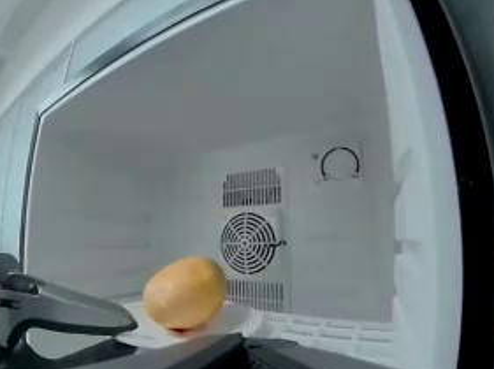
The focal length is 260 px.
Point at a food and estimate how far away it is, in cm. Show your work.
Location: (183, 292)
Opposite edges: (143, 295), (225, 295)
Size in the image = 225 - 143 = 82 px
Physical size ≈ 6.9 cm
Depth = focal length * physical size / size in the image = 260 * 6.9 / 82 = 21.9 cm
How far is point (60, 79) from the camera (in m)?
1.44
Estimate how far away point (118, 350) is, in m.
0.18
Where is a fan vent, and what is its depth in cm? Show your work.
Location: (252, 239)
Opposite edges: (227, 222), (269, 264)
Size in the image = sqrt((269 - 227)^2 + (264 - 222)^2) = 59 px
Physical size ≈ 7.9 cm
Depth = focal length * physical size / size in the image = 260 * 7.9 / 59 = 34.8 cm
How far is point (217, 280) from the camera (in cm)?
22.2
